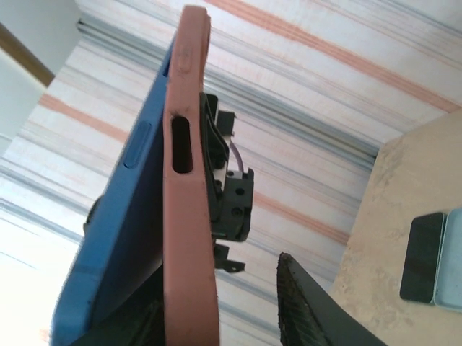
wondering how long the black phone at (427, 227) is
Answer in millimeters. ~145 millimeters
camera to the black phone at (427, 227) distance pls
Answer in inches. ~18.5 inches
